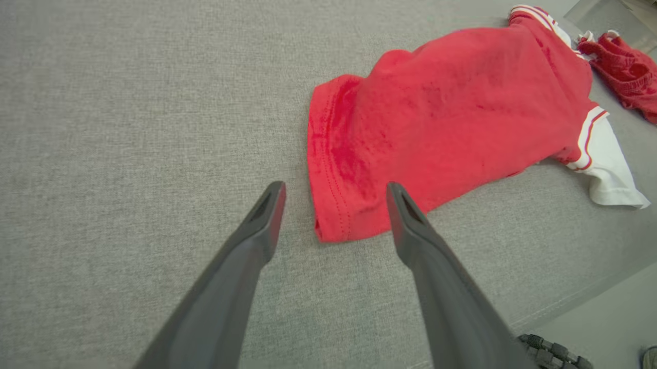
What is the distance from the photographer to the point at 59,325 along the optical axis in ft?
0.372

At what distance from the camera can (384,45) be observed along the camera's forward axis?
249 millimetres

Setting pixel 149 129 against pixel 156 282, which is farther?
pixel 149 129

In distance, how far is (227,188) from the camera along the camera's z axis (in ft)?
0.512

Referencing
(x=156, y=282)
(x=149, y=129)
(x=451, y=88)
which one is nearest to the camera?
(x=156, y=282)

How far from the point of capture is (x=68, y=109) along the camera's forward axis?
0.149 meters

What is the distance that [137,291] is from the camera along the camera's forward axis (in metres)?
0.127

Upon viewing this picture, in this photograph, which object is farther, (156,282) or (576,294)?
(576,294)

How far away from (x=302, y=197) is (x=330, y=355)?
95 mm

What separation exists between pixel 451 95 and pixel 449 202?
0.084 metres

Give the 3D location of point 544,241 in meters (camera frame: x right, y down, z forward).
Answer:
(0.188, 0.056, 0.212)

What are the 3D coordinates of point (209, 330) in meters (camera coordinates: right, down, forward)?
(-0.027, 0.035, 0.056)

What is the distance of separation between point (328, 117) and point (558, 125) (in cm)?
22.7

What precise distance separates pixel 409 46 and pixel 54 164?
0.984 feet

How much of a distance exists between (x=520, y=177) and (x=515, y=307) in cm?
11.3

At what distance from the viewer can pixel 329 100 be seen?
0.185m

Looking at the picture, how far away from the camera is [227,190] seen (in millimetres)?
156

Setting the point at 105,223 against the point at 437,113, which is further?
the point at 437,113

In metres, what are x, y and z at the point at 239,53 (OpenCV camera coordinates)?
(-0.072, -0.100, 0.200)

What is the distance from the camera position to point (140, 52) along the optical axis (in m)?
0.178

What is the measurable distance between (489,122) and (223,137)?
21.5 centimetres

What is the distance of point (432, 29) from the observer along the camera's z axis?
28.9 cm

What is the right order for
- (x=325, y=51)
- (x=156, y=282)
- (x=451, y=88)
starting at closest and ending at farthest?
(x=156, y=282)
(x=451, y=88)
(x=325, y=51)
